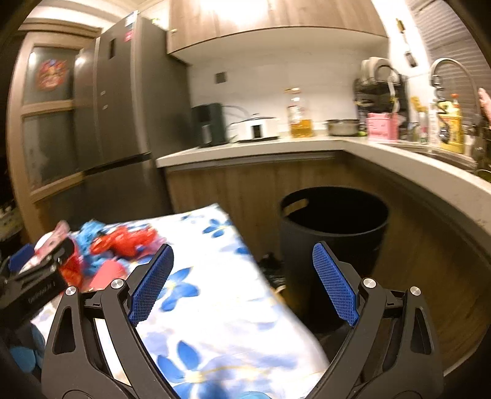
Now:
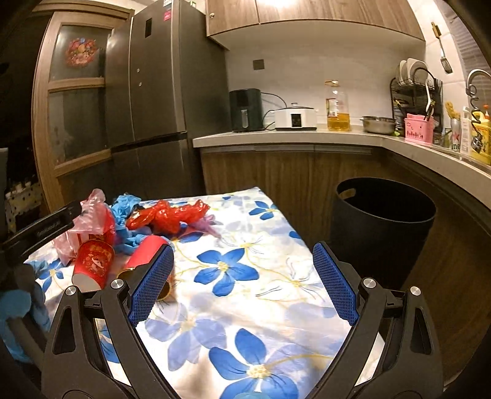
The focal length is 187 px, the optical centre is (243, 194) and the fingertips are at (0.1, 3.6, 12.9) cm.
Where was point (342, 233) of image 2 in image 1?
[286, 249]
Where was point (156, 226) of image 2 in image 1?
[117, 249]
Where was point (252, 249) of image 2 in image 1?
[200, 268]
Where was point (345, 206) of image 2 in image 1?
[285, 223]
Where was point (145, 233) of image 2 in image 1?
[107, 256]
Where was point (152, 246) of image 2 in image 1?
[111, 269]
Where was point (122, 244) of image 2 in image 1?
[88, 268]
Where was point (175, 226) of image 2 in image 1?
[132, 250]
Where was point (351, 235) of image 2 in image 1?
[293, 251]
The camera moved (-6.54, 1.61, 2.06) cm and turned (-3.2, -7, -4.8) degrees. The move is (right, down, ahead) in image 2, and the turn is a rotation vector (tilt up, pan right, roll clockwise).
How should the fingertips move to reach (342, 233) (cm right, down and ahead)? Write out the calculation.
Same point in image 1: (286, 249)
Lens distortion: too large to triangulate
Depth: about 28.9 cm
Right of the camera: about 17.3 cm
Down from the camera: about 6.7 cm
Offset = (right, down, depth) - fingertips = (17.3, 6.7, 28.9) - (0.1, 3.6, 12.9) = (17.2, 3.1, 16.0) cm
Between the fingers? no
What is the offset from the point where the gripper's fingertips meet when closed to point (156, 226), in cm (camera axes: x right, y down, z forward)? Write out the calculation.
Same point in image 1: (117, 249)
Lens distortion: too large to triangulate
Depth: about 31.7 cm
Right of the camera: about -16.0 cm
Down from the camera: about 5.8 cm
Offset = (right, down, depth) - fingertips = (-16.0, 5.8, 31.7) - (0.1, 3.6, 12.9) = (-16.1, 2.2, 18.8) cm
Between the fingers? no
